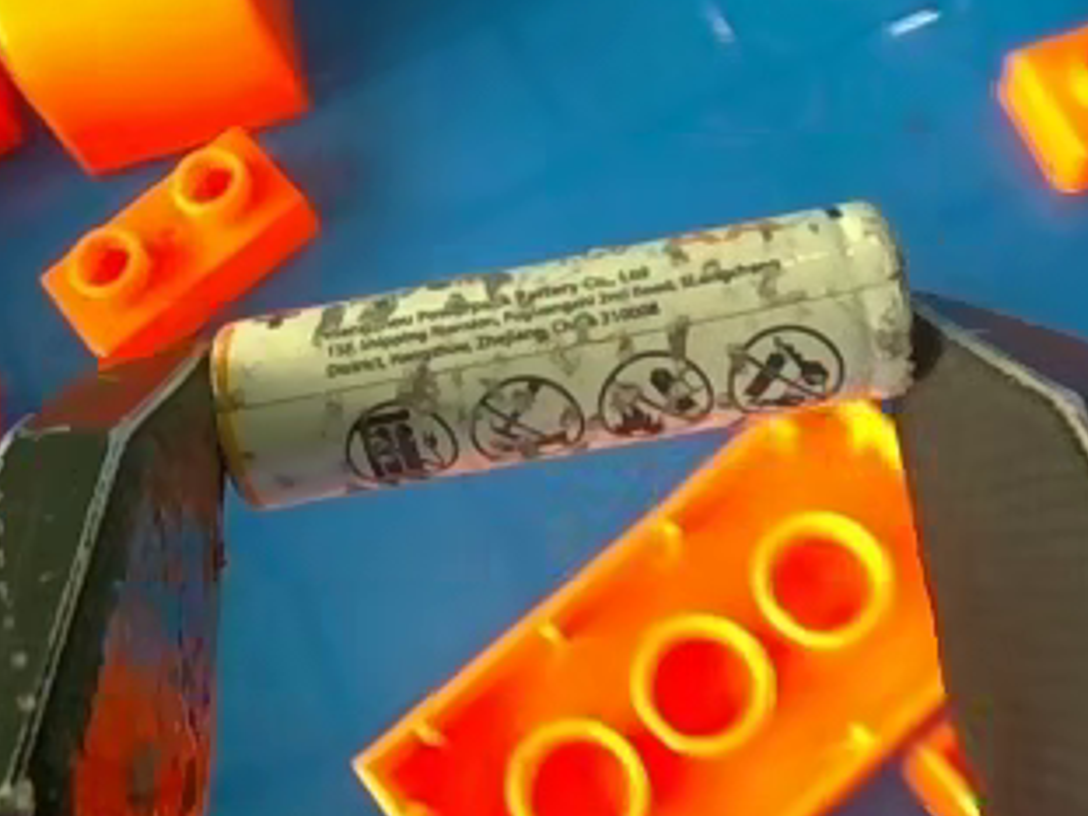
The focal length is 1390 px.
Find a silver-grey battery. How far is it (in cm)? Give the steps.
Position in the image: (561, 358)
Edge pixels: (222, 420), (907, 292)
Span in the image = √((907 − 222)² + (420 − 292)²) = 697 px
True span ≈ 4.7 cm
Distance from the camera = focal length × true span ÷ span in the image = 1390 × 4.7 ÷ 697 = 9.4 cm
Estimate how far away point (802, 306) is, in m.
0.09
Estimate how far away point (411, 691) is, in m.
0.14
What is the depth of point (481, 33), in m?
0.18
